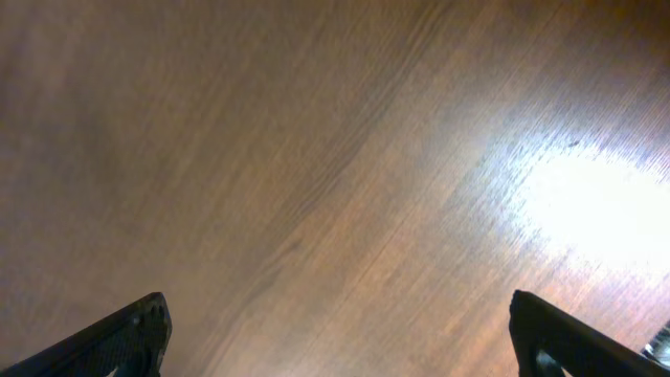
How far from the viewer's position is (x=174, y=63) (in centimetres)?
31.8

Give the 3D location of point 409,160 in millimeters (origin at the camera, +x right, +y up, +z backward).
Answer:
(76, 26, -331)

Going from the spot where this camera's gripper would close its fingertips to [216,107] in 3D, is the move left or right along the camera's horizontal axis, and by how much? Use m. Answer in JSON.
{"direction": "left", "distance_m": 0.111}

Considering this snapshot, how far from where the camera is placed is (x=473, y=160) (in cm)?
33.0

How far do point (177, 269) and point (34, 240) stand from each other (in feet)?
0.501

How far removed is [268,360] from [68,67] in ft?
1.177

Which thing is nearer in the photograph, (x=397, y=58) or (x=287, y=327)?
(x=397, y=58)

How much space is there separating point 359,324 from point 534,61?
312 mm

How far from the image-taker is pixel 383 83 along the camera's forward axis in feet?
1.047

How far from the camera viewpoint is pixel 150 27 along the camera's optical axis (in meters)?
0.313

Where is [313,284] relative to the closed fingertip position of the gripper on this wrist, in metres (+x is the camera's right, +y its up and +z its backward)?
(-0.019, -0.067, -0.261)

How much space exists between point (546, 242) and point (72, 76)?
49.5 cm

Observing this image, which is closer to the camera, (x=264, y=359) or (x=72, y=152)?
(x=72, y=152)

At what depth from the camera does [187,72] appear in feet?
1.049

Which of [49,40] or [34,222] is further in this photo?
[34,222]

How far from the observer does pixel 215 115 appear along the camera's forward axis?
0.326 meters

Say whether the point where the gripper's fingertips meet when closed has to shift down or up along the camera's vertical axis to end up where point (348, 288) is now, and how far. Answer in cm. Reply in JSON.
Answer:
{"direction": "down", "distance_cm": 7.1}

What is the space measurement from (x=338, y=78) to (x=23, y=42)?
0.298 m

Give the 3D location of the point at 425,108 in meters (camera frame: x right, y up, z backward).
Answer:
(0.089, 0.075, -0.322)

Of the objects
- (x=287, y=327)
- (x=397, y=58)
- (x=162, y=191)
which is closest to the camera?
(x=397, y=58)

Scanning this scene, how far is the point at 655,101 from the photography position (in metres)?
0.318

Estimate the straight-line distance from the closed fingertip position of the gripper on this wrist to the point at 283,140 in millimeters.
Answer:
252

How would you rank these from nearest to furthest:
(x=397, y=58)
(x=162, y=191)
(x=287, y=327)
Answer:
1. (x=397, y=58)
2. (x=162, y=191)
3. (x=287, y=327)

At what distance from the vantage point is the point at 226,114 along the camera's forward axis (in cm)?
32.6

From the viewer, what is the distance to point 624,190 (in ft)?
1.093

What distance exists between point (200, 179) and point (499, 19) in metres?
0.321

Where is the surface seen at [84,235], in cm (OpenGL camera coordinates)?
(-25.8, -5.0, -35.0)
